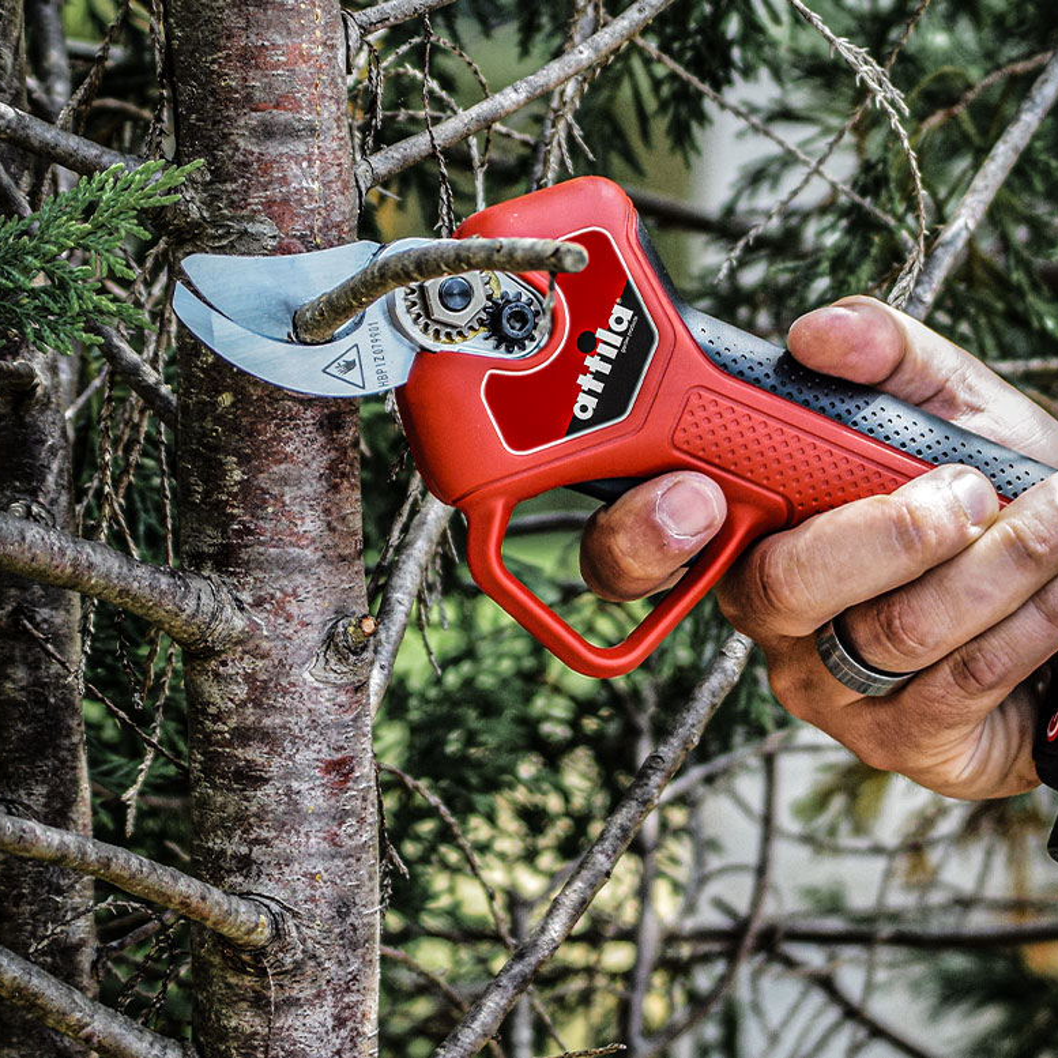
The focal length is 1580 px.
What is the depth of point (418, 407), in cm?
31.8
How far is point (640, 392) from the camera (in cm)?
34.0
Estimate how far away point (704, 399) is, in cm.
34.7
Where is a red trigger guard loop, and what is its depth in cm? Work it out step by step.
Position in the image: (569, 637)
Edge pixels: (484, 588), (778, 527)
Size in pixels = √((778 − 484)² + (588 − 527)²) = 300 px
Actual size ≈ 6.5 cm
Distance from the camera = focal length × actual size / size in pixels = 1580 × 6.5 / 300 = 34.2 cm
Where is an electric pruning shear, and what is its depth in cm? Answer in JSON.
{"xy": [801, 443], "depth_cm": 35.7}
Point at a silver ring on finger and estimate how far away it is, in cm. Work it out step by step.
Position in the image: (854, 666)
Edge pixels: (814, 637), (893, 692)
Size in pixels = √((893 − 814)² + (692 − 637)²) = 96 px
Actual size ≈ 2.3 cm
Distance from the camera = focal length × actual size / size in pixels = 1580 × 2.3 / 96 = 37.9 cm
